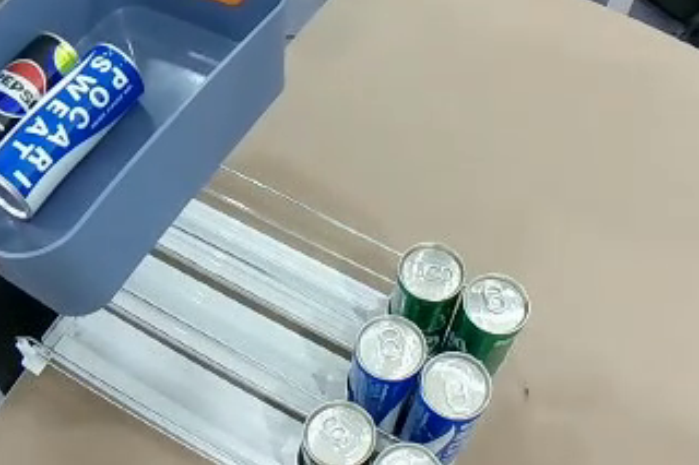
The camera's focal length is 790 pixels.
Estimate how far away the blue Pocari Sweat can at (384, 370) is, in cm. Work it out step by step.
Actual span ~ 4.6 cm
Opposite edges: (354, 359), (415, 382)
Span in the image = sqrt((415 - 354)**2 + (382 - 359)**2) = 65 px
Depth = focal length * actual span / span in the image = 790 * 4.6 / 65 = 55.9 cm
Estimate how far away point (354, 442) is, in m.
0.542
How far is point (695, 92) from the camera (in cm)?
92.5
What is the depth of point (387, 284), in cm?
74.6
